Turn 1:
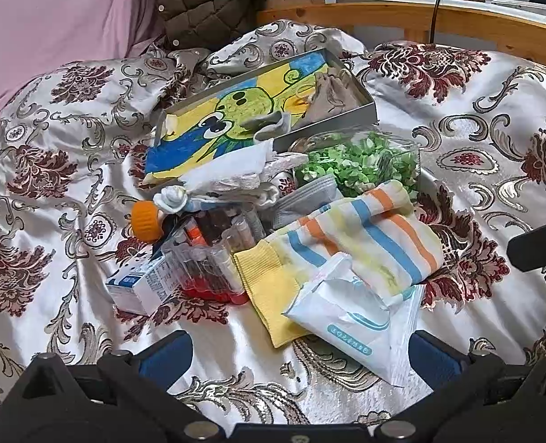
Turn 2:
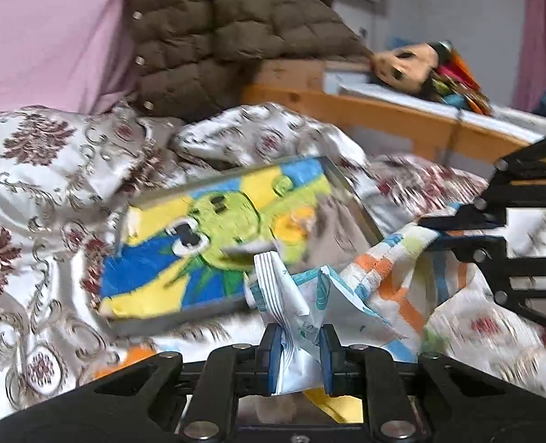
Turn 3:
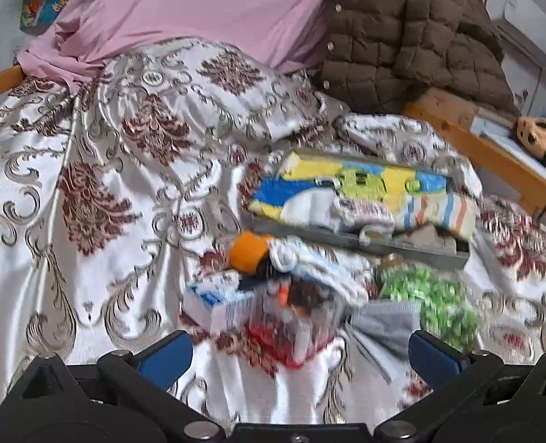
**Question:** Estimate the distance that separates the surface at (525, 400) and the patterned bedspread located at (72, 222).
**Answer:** 45.5 cm.

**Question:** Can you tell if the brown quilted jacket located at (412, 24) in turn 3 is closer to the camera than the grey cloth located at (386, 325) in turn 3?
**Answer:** No.

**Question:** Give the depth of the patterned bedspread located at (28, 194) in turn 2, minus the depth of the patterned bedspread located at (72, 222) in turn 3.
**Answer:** 10.1 cm.

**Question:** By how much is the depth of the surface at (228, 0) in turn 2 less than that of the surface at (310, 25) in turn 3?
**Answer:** 45.4 cm.

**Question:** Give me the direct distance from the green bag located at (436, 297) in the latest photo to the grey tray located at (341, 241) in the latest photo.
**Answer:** 17.3 cm.

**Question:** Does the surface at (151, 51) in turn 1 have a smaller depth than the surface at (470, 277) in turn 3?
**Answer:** No.

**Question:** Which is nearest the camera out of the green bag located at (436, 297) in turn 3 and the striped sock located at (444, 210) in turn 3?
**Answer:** The green bag.

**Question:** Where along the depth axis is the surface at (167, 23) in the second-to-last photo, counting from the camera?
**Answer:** 75.7 cm.

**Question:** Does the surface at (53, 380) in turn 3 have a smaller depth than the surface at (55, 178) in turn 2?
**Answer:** Yes.

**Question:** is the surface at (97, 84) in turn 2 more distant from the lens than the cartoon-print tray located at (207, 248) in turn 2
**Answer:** Yes.

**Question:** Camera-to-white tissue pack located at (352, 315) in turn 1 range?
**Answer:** 21.6 cm.

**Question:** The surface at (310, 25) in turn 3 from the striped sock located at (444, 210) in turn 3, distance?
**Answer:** 99.7 cm.

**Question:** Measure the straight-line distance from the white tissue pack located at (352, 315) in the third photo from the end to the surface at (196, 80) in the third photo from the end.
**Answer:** 80.4 cm.

